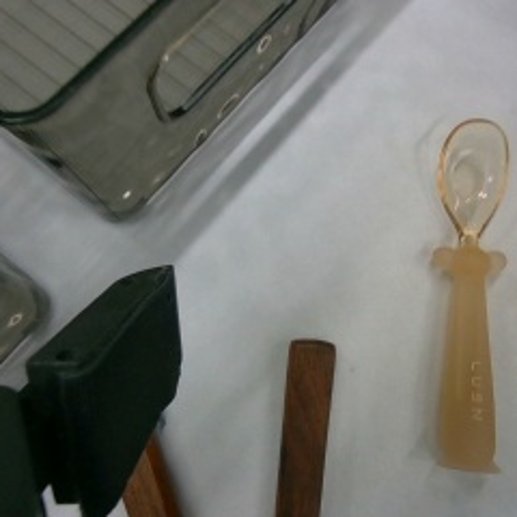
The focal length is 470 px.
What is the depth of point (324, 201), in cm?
18.6
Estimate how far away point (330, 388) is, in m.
0.162
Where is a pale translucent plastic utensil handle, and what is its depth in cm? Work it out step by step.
Position in the image: (466, 386)
Edges: (463, 467), (470, 241)
Apparent span = sqrt((470 - 463)**2 + (467 - 241)**2) = 226 px
True span ~ 8.1 cm
Depth = focal length * true span / apparent span = 470 * 8.1 / 226 = 16.8 cm
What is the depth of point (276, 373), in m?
0.169
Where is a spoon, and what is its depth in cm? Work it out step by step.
Position in the image: (472, 169)
Edges: (464, 467), (473, 119)
Apparent span = sqrt((473 - 464)**2 + (467 - 119)**2) = 348 px
True span ~ 13.9 cm
Depth = focal length * true span / apparent span = 470 * 13.9 / 348 = 18.8 cm
